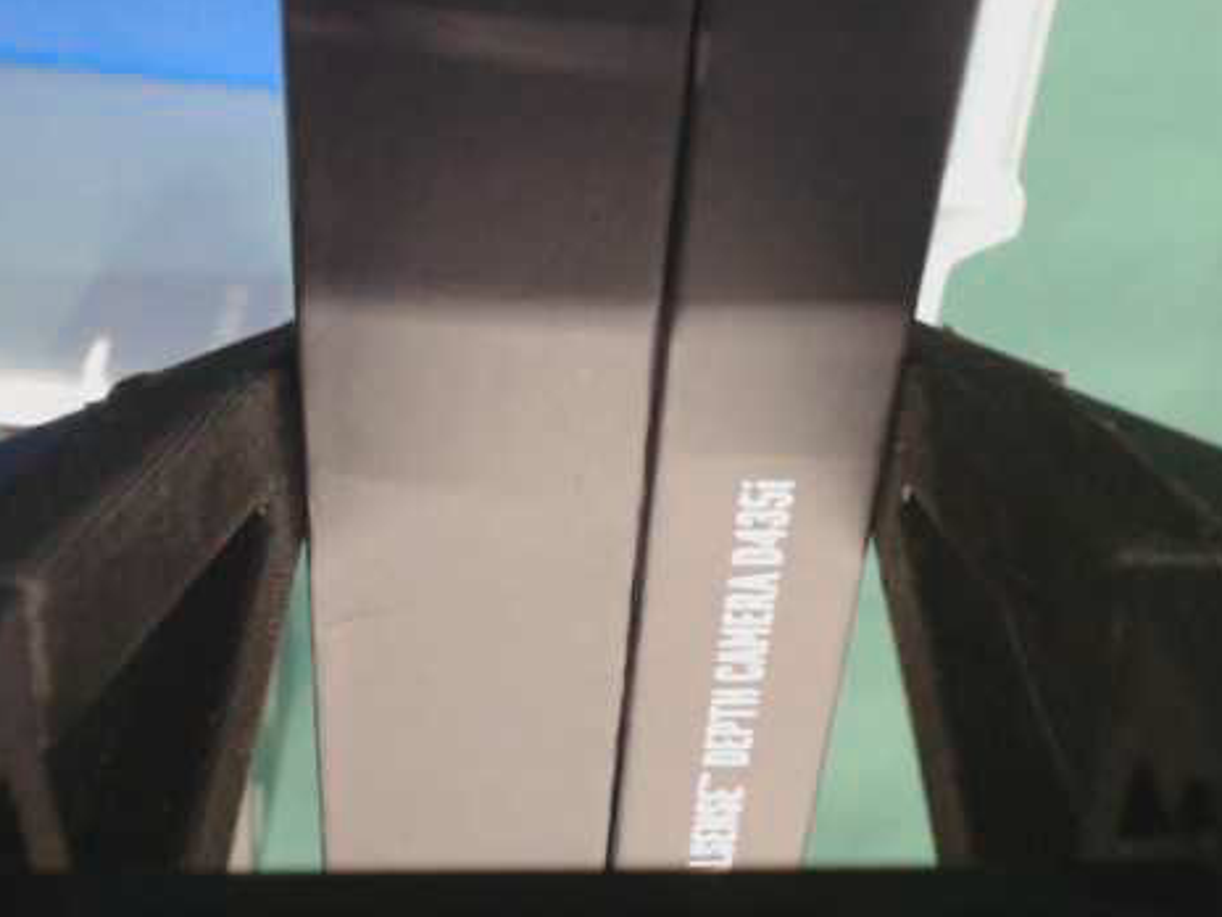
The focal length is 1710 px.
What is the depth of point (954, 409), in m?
0.12
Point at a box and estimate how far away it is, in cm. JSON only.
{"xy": [633, 312], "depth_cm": 13.0}
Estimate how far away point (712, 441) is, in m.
0.14
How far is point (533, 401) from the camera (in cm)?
13.6
